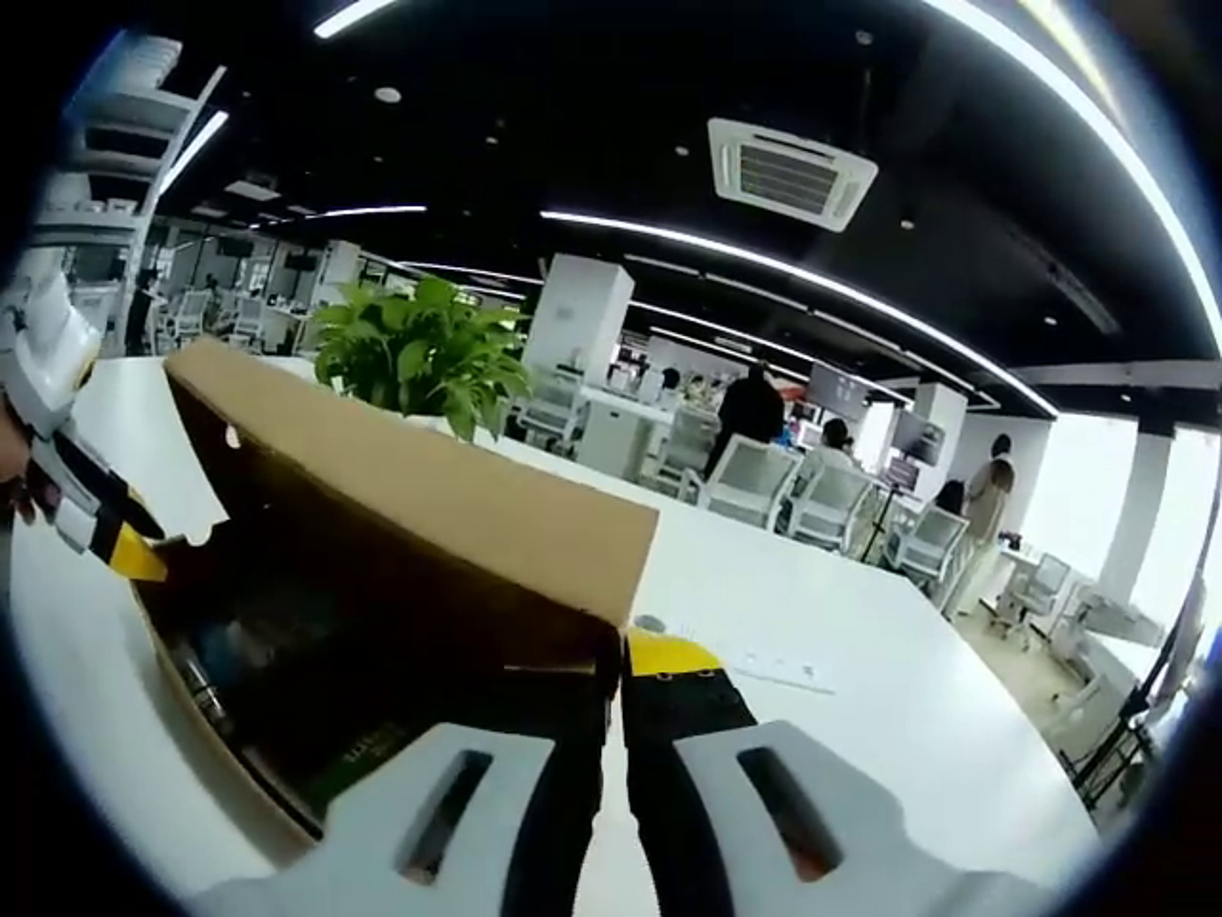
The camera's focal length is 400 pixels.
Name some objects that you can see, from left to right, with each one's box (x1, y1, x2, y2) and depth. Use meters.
- green potted plant: [311, 277, 529, 441]; 0.516 m
- white office chair: [519, 373, 584, 445]; 3.312 m
- white office chair: [653, 407, 720, 493]; 3.013 m
- white office chair: [680, 434, 800, 531]; 2.097 m
- white ceiling air conditioner: [708, 118, 878, 231]; 1.700 m
- white office chair: [787, 462, 873, 554]; 2.273 m
- computer monitor: [796, 420, 821, 449]; 3.017 m
- computer monitor: [806, 363, 867, 422]; 2.816 m
- white office chair: [882, 504, 968, 586]; 2.211 m
- computer monitor: [882, 457, 918, 493]; 2.781 m
- computer monitor: [892, 411, 945, 466]; 2.693 m

